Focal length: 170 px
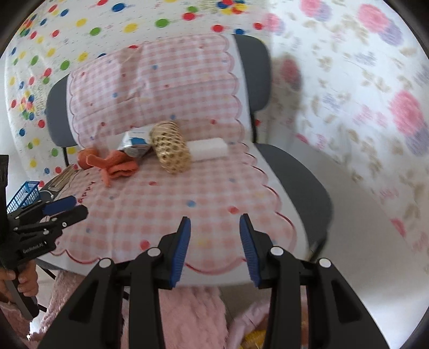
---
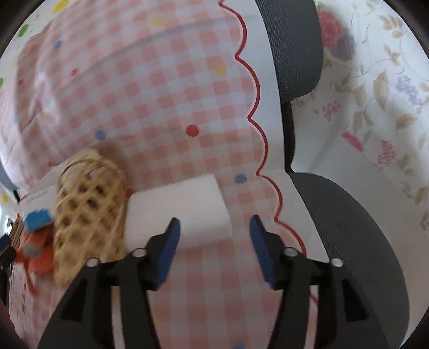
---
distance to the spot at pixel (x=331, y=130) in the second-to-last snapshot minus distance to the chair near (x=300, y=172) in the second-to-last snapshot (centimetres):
10.0
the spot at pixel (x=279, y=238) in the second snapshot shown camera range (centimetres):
8.8
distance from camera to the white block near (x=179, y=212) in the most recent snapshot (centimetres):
14.8
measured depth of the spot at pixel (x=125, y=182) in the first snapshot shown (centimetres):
33.2
